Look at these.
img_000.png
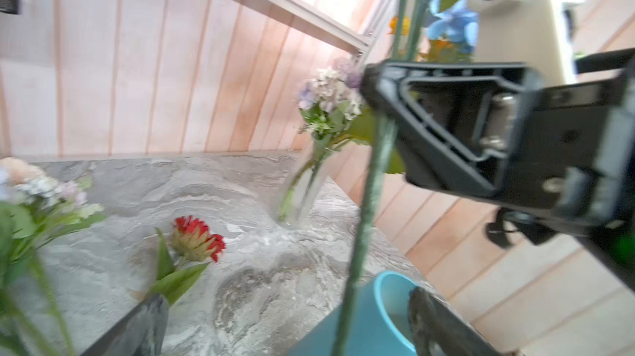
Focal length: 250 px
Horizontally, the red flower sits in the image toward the left.
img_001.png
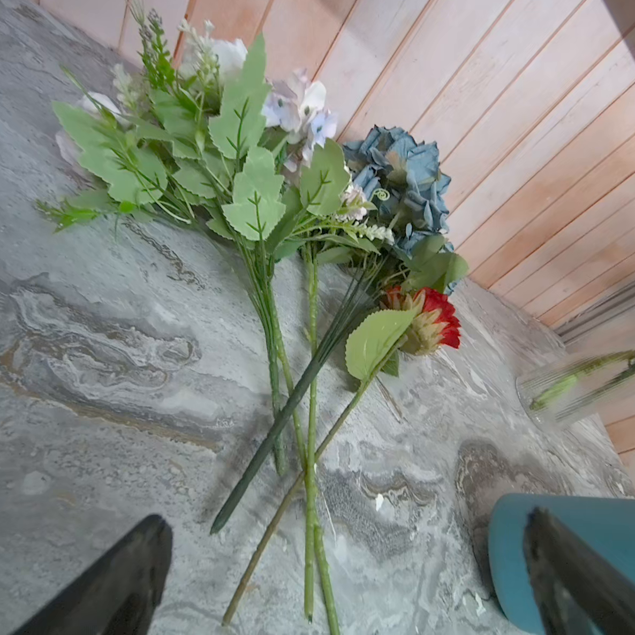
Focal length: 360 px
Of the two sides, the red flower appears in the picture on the right.
